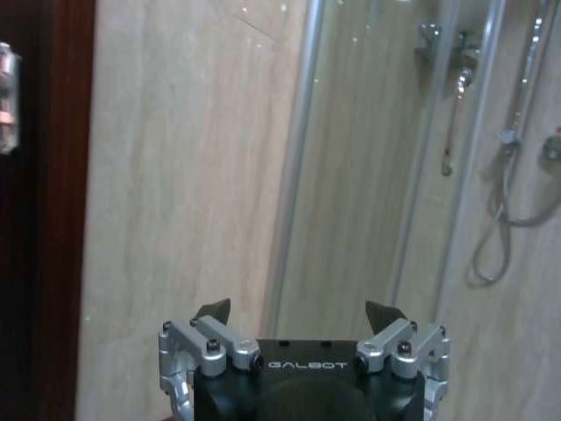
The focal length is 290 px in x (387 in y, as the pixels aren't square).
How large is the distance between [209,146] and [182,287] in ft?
0.925

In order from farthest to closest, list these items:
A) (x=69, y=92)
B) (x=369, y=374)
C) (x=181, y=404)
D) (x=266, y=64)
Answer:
(x=266, y=64), (x=69, y=92), (x=181, y=404), (x=369, y=374)

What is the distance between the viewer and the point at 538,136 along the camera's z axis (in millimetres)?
1082

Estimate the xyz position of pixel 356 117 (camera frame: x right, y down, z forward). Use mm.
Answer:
(165, -166, 654)

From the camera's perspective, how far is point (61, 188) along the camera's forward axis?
20.71 inches

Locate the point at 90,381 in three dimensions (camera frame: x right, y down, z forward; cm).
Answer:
(-43.7, 28.4, 64.7)

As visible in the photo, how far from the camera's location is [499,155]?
116.1 centimetres

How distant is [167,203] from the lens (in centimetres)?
67.9

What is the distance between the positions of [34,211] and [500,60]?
1.496 m

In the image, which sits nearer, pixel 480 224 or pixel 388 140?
pixel 388 140

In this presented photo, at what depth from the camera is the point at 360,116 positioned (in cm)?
64.6

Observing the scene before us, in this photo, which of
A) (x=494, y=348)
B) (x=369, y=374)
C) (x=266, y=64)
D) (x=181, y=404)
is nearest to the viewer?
(x=369, y=374)

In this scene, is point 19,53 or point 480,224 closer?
point 19,53

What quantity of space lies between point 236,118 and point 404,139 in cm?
41.5

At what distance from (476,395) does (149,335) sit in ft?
4.164

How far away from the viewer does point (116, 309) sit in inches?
25.68

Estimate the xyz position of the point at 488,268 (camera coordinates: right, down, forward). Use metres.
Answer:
(0.843, 0.169, 1.173)

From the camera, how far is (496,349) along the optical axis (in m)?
1.141

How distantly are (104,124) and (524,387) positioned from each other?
1.498m

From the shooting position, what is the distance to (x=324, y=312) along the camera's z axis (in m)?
0.766

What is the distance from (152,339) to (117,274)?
163 millimetres

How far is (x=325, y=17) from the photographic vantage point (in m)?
0.818

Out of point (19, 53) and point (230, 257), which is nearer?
point (19, 53)
